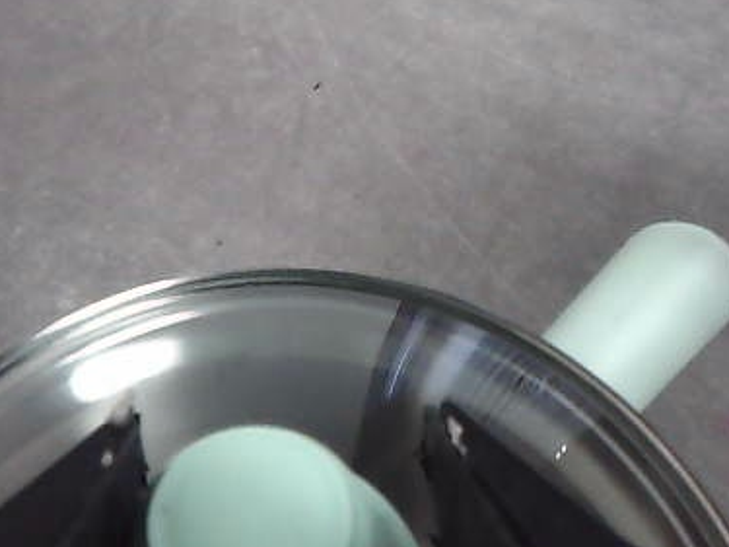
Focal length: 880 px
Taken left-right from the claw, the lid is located 10 millimeters to the right.
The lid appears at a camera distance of 187 millimeters.
